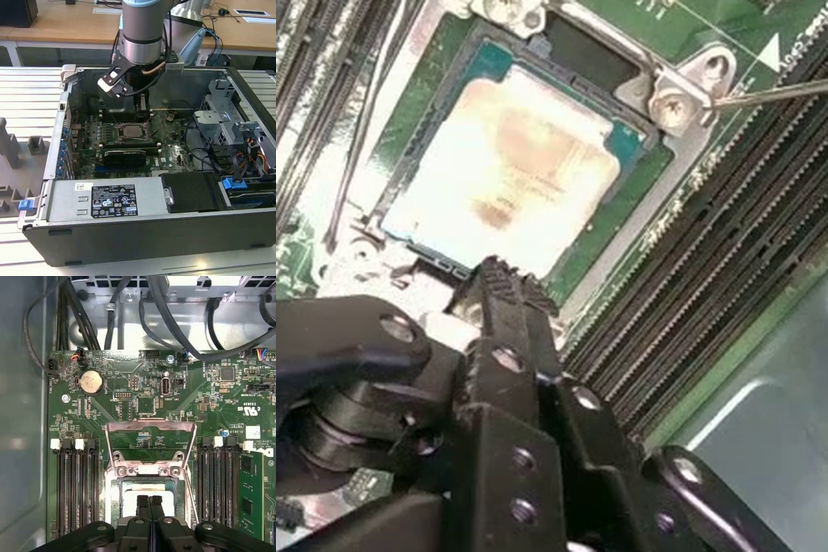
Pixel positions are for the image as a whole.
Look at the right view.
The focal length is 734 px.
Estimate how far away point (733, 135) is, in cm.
17.7
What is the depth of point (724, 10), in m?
0.162
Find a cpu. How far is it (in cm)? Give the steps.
Position in the image: (508, 173)
Edges: (458, 268), (568, 85)
Span in pixels = sqrt((568 - 458)^2 + (268 - 85)^2) = 214 px
Actual span ≈ 5.2 cm
Distance from the camera = focal length * actual span / span in pixels = 734 * 5.2 / 214 = 17.8 cm
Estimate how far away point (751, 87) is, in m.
0.172
